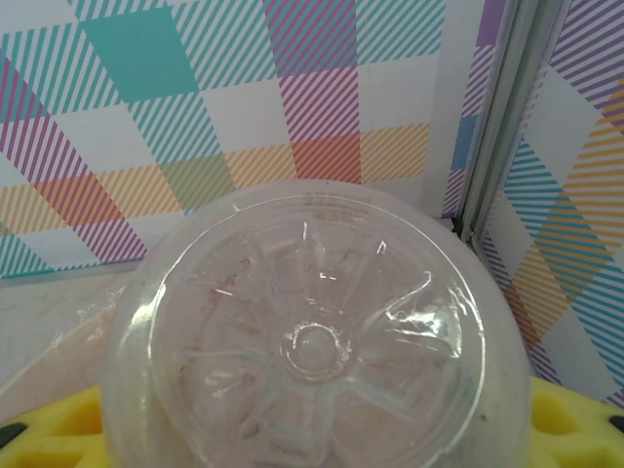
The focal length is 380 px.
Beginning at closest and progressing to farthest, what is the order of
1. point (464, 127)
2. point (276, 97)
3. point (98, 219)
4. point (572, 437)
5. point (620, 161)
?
point (572, 437) < point (620, 161) < point (276, 97) < point (464, 127) < point (98, 219)

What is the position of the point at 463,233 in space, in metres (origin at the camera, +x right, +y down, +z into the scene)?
(0.243, -0.003, 0.593)

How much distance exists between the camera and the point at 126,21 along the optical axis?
0.362 metres

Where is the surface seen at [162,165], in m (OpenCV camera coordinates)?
(-0.188, -0.091, 0.496)

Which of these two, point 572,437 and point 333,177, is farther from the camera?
point 333,177

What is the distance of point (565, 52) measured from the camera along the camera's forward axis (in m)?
0.354

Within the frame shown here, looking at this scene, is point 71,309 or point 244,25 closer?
point 244,25

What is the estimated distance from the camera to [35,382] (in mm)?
181

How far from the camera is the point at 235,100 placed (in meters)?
0.434

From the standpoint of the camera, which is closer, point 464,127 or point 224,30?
point 224,30

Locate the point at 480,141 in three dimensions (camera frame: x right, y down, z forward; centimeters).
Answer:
(22.0, -11.9, 48.6)

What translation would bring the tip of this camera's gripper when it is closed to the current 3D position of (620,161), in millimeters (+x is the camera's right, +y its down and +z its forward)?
(255, -96, 218)

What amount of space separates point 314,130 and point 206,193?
0.179 metres

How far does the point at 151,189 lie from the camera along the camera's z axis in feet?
1.721

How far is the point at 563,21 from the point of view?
0.353 meters

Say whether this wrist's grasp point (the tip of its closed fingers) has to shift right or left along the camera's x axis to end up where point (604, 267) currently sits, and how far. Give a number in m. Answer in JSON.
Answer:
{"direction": "right", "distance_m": 0.269}

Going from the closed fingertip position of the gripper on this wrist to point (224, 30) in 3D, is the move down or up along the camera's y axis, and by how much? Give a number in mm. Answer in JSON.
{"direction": "up", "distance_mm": 237}

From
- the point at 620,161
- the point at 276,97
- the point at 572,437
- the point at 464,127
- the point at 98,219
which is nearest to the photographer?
the point at 572,437

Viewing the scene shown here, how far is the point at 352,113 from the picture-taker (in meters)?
0.459

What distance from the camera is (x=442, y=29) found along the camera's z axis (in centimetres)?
39.1

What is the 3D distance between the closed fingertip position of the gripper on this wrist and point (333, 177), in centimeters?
45.5

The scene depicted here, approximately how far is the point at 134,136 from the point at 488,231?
50.6 cm

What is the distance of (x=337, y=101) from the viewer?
0.445 metres

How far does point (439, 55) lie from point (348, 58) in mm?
99

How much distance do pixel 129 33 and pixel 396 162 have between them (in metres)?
0.344

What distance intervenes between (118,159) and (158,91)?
11.8cm

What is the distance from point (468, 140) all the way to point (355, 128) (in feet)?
0.508
